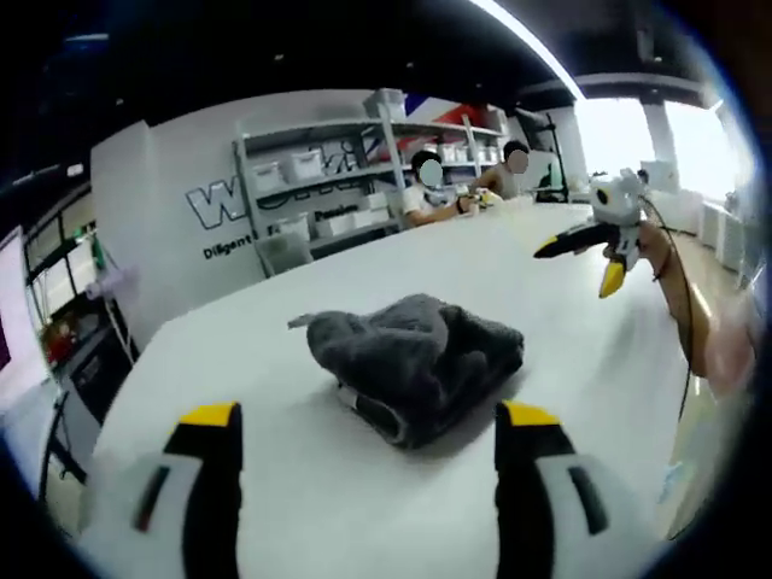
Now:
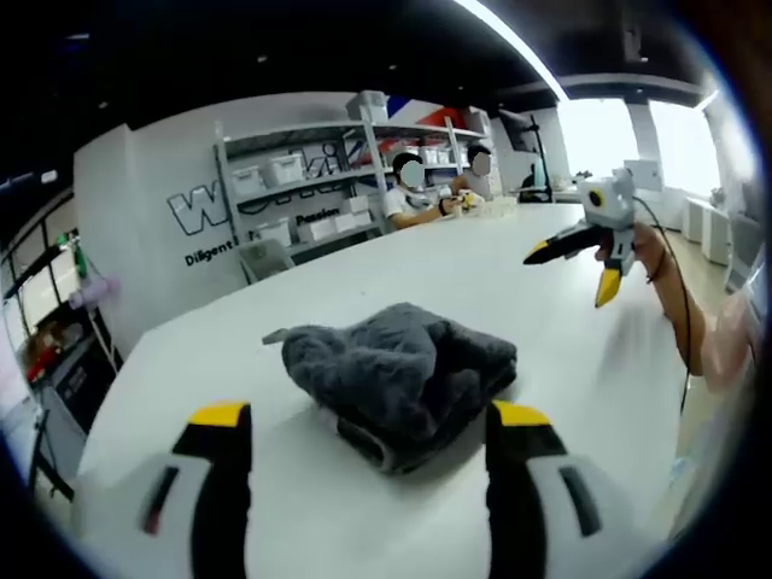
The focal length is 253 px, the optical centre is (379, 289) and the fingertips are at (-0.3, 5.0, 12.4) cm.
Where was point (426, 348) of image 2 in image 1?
[439, 328]
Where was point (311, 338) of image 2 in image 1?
[334, 321]
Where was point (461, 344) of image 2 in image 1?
[471, 327]
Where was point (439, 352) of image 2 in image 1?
[451, 333]
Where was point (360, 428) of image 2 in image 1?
[377, 404]
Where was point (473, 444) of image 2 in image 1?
[484, 420]
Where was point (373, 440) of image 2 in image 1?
[389, 415]
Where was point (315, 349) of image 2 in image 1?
[337, 330]
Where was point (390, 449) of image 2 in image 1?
[404, 422]
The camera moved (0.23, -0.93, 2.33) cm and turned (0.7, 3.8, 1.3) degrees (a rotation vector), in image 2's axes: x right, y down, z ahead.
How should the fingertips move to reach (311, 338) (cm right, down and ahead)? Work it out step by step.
Match in image 1: (334, 321)
Lens distortion: too large to triangulate
Depth by eye: about 21.9 cm
Right of the camera: about -6.1 cm
Down from the camera: about 4.4 cm
Offset = (right, down, depth) - fingertips = (-6.1, 4.4, 21.9) - (-0.3, 5.0, 12.4) = (-5.8, -0.6, 9.5) cm
Between the fingers? no
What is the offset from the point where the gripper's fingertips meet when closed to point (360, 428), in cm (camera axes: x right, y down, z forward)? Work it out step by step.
Match in image 1: (377, 404)
Lens distortion: too large to triangulate
Depth by eye: about 16.5 cm
Right of the camera: about -1.4 cm
Down from the camera: about 10.3 cm
Offset = (right, down, depth) - fingertips = (-1.4, 10.3, 16.5) - (-0.3, 5.0, 12.4) = (-1.1, 5.3, 4.1) cm
Between the fingers? no
